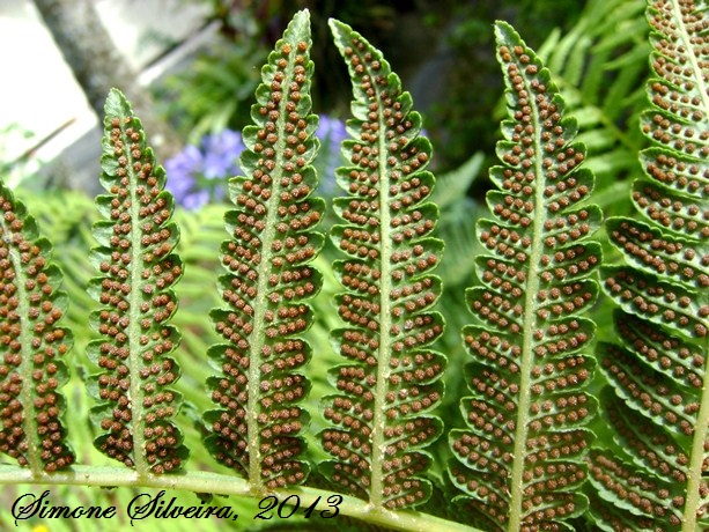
Can I get the width of the fern leaflet near (384, 294) in inches? -> 0.5 inches
How long is the fern leaflet near (384, 294) from one end to the other in inches? -> 2.4 inches
At what distance from the camera does the fern leaflet near (384, 294) appear in inches? -> 6.0 inches
